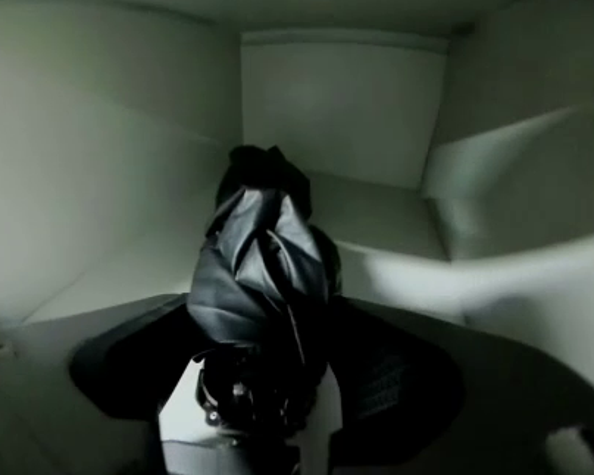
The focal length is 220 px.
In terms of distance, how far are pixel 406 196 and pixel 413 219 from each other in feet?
0.19

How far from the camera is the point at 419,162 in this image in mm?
283

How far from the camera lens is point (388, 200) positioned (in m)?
0.27

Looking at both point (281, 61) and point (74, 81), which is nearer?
point (74, 81)

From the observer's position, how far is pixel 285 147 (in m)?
0.32

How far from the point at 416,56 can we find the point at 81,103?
35.1 centimetres

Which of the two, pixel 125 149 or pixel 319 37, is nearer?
pixel 125 149

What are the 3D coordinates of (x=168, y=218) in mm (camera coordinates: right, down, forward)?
(-141, -17, 219)

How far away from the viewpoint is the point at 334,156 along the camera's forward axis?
0.31 m

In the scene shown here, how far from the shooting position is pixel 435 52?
19.6 cm

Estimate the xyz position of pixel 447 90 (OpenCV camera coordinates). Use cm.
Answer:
(19.5, -17.0, 21.5)

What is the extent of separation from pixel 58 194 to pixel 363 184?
334 millimetres

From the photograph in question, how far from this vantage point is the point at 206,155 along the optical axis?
0.25 metres

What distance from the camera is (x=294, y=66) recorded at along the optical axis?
0.25m

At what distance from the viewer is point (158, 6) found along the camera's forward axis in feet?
0.34

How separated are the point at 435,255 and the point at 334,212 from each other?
0.359 ft

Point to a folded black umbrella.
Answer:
[260, 249]
